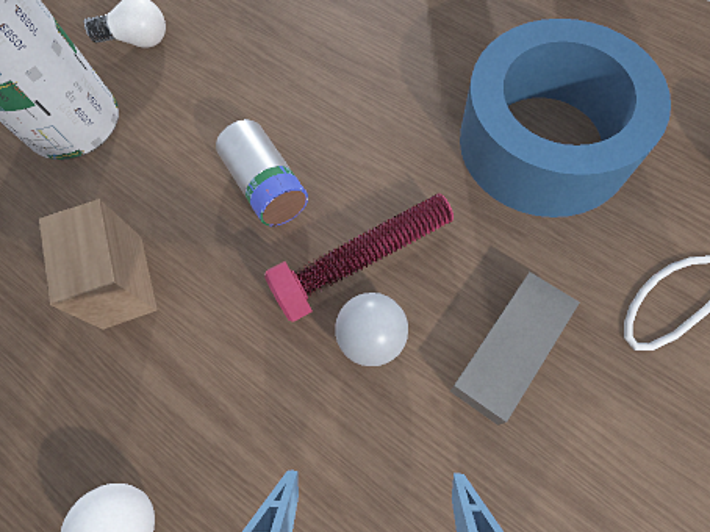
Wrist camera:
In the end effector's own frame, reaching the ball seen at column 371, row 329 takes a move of 0 centimeters to the left, 0 centimeters up and 10 centimeters forward.
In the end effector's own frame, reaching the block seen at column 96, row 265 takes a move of 15 centimeters to the left, 3 centimeters up and 12 centimeters forward.
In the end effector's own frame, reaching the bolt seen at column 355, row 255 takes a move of 1 centimeter to the left, 3 centimeters up and 15 centimeters forward.
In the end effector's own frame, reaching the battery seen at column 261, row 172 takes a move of 7 centimeters to the left, 7 centimeters up and 17 centimeters forward.
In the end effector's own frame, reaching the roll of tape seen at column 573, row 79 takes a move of 13 centimeters to the right, 13 centimeters up and 23 centimeters forward.
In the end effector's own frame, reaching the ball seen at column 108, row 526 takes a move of 12 centimeters to the left, 7 centimeters down and 5 centimeters forward.
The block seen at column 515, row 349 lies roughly 13 centimeters from the fingertips.
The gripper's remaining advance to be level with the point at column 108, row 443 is 10 centimeters.
